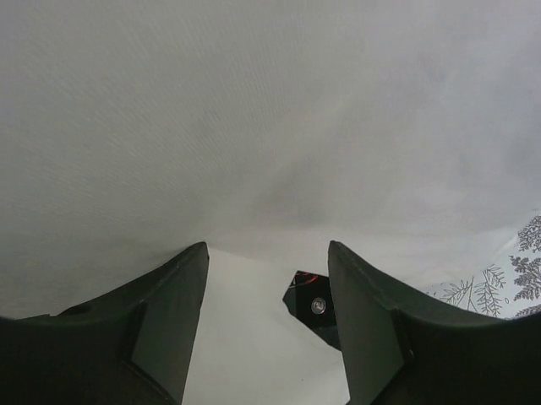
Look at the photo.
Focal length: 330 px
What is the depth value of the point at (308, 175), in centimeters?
15.5 cm.

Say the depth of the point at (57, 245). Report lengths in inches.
4.1 in.

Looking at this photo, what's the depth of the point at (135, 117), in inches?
3.8 in.

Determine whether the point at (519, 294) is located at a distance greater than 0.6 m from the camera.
Nope.

